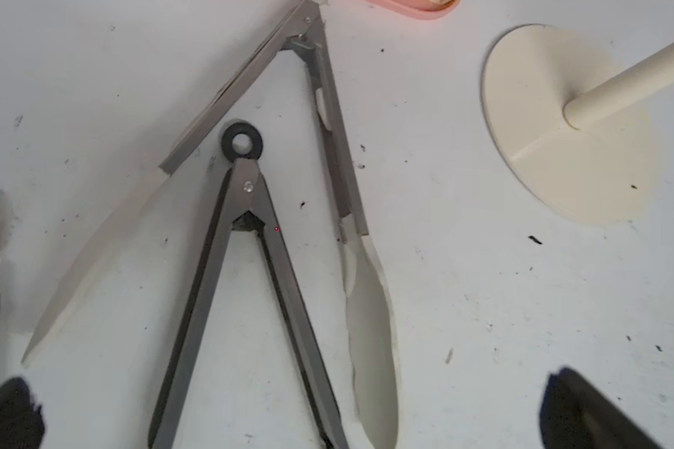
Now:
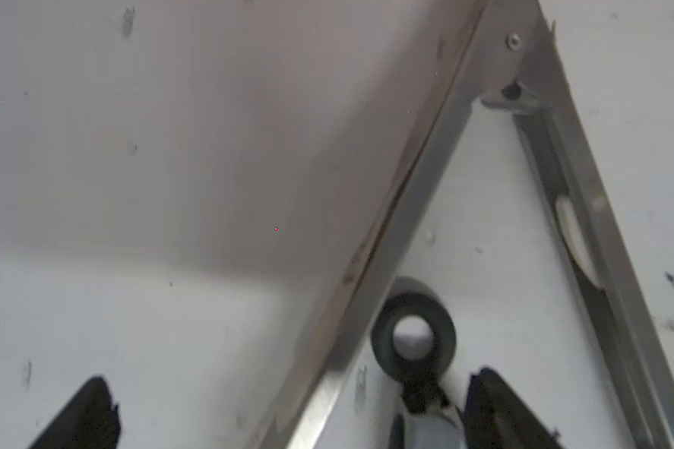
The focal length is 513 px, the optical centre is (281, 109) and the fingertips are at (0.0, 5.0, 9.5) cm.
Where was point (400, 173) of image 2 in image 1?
[248, 60]
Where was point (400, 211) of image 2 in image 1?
[246, 70]
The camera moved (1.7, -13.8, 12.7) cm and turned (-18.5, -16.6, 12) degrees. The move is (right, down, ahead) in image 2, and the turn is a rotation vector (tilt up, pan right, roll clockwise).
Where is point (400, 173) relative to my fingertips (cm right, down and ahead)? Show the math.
In image 1: (248, 60)
Lens distortion: small
With the camera's turn undone = (248, 60) rotated by (18.5, 16.6, -12) degrees = (373, -130)
Parallax in y = -130 - 173 = -303 px
Pixels from centre = -130 - 109 = -239 px
Depth = (focal length × move down - pixels from centre × move ahead) / parallax = (513 × (-13.8) - (-239) × 12.7) / (-303) = (-7079.4 - (-3035.3)) / (-303) = -4044.1 / (-303) = 13.3 cm
Right of the camera = (x - centre x) × depth / focal length = (400 - 281) × 13.3 / 513 = 3.1 cm
Down from the camera = (y - centre y) × depth / focal length = (173 - 109) × 13.3 / 513 = 1.7 cm
From the fingertips = (right, down, depth) - fingertips = (3.1, 1.7, 13.3) - (0.0, 5.0, 9.5) = (3.1, -3.3, 3.8) cm
Between the fingers? no
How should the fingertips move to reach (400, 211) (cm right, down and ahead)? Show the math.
In image 1: (246, 70)
Lens distortion: small
With the camera's turn undone = (246, 70) rotated by (18.5, 16.6, -12) degrees = (373, -117)
Parallax in y = -117 - 211 = -328 px
Pixels from centre = -117 - 109 = -226 px
Depth = (focal length × move down - pixels from centre × move ahead) / parallax = (513 × (-13.8) - (-226) × 12.7) / (-328) = (-7079.4 - (-2870.2)) / (-328) = -4209.2 / (-328) = 12.8 cm
Right of the camera = (x - centre x) × depth / focal length = (400 - 281) × 12.8 / 513 = 3.0 cm
Down from the camera = (y - centre y) × depth / focal length = (211 - 109) × 12.8 / 513 = 2.5 cm
From the fingertips = (right, down, depth) - fingertips = (3.0, 2.5, 12.8) - (0.0, 5.0, 9.5) = (3.0, -2.5, 3.3) cm
Between the fingers? no
